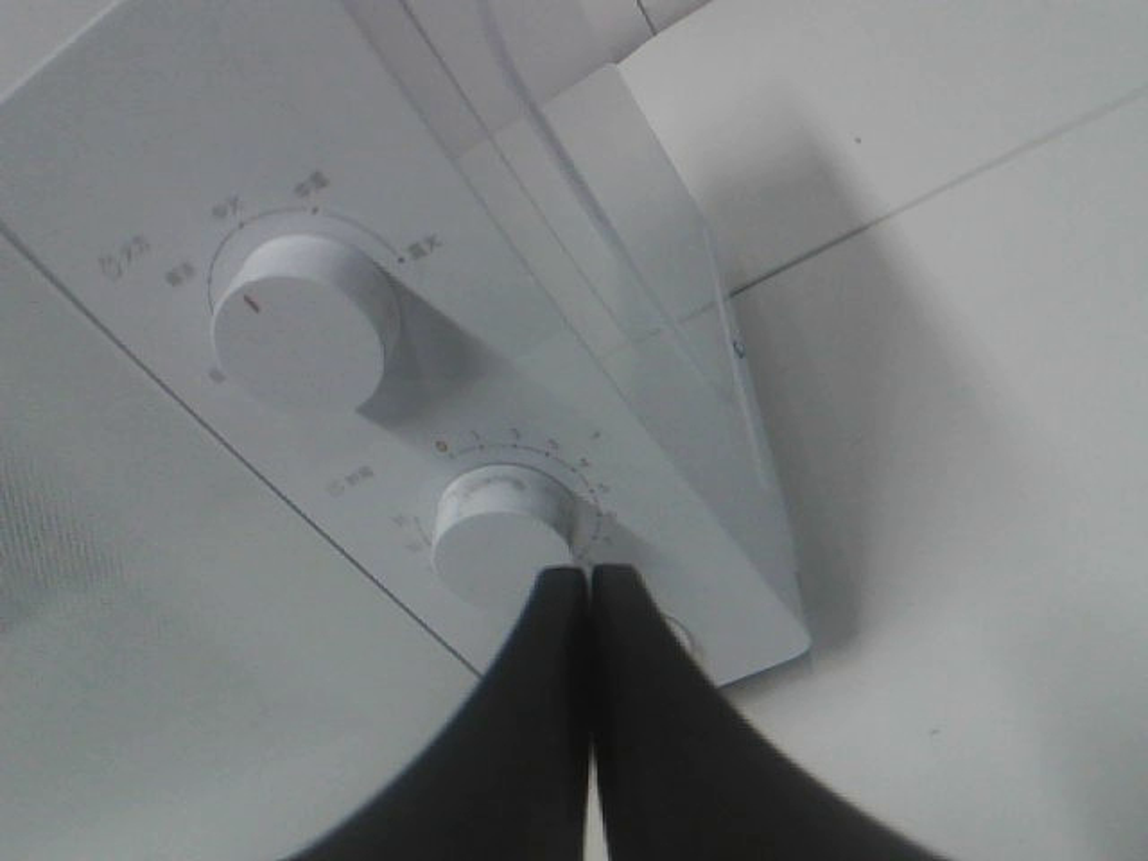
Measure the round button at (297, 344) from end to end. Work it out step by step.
Physical size ≈ 3.9 cm
Edges: (275, 405), (336, 240)
Size in pixels = sqrt((336 - 275)^2 + (405 - 240)^2) = 176 px
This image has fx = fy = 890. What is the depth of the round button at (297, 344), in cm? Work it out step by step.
Depth = focal length * physical size / size in pixels = 890 * 3.9 / 176 = 19.7 cm
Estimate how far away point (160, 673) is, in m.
0.27
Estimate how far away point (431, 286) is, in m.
0.20
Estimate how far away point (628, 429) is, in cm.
22.1
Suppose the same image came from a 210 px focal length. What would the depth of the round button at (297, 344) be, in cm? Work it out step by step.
Depth = focal length * physical size / size in pixels = 210 * 3.9 / 176 = 4.7 cm
